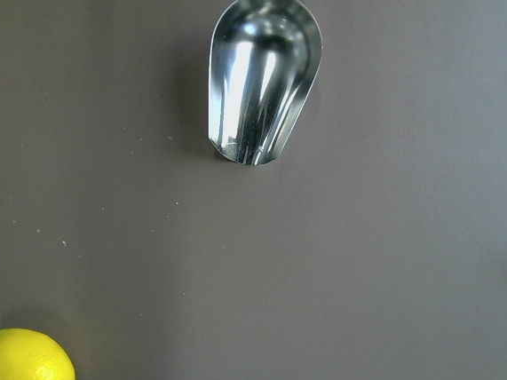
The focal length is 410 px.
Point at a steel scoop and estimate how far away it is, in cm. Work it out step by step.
Pixel: (266, 40)
Edges: (210, 80), (312, 83)
Apparent size = √((312 - 210)² + (83 - 80)²) = 102 px
Real size ≈ 9.1 cm
Depth = focal length × real size / apparent size = 410 × 9.1 / 102 = 36.6 cm
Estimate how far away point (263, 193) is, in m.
0.395
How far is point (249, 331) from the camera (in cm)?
39.3
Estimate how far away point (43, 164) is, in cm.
39.0
